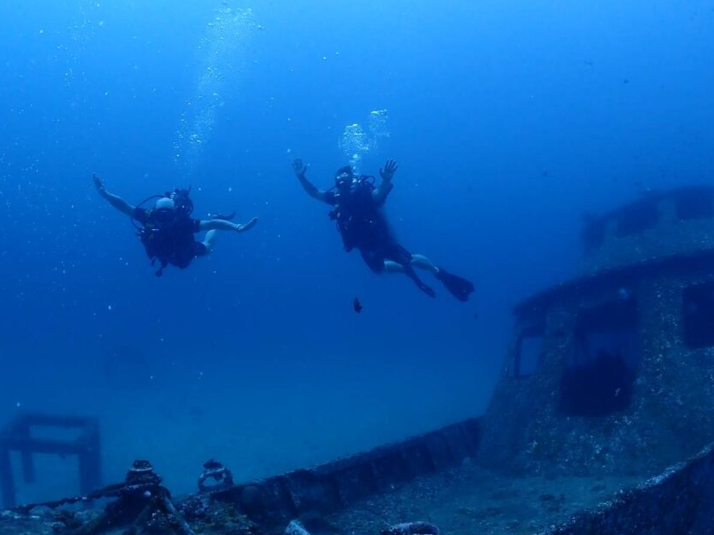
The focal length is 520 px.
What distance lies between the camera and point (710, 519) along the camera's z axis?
15.8ft

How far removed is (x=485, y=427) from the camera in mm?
8499

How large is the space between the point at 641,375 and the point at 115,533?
6.59 m

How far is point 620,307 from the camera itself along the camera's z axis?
30.7 ft

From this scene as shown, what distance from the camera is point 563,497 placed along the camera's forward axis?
5604mm

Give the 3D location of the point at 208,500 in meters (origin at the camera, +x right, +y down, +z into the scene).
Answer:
(-1.31, 2.06, 4.64)

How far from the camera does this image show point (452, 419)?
105 ft

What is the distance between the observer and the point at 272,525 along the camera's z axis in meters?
5.12

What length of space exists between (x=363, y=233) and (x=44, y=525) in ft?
25.1

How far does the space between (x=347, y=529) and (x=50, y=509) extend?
9.21 ft

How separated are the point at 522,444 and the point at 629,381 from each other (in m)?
1.95

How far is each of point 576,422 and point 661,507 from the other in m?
2.90

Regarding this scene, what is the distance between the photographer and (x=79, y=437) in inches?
480

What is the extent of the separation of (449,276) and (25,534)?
8.31 meters

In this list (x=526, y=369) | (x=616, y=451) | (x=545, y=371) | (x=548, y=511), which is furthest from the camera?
(x=526, y=369)

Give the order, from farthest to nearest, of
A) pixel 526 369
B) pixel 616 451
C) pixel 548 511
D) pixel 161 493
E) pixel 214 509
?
1. pixel 526 369
2. pixel 616 451
3. pixel 548 511
4. pixel 214 509
5. pixel 161 493

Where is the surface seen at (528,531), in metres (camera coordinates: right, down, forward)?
(1.45, 2.24, 4.46)

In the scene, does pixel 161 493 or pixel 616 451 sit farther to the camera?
pixel 616 451

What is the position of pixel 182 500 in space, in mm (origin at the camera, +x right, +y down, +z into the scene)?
(-1522, 2035, 4576)

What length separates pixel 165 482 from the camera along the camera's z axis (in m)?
22.7

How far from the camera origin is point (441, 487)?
6936 mm

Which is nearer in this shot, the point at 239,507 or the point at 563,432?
the point at 239,507

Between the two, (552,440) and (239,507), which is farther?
(552,440)
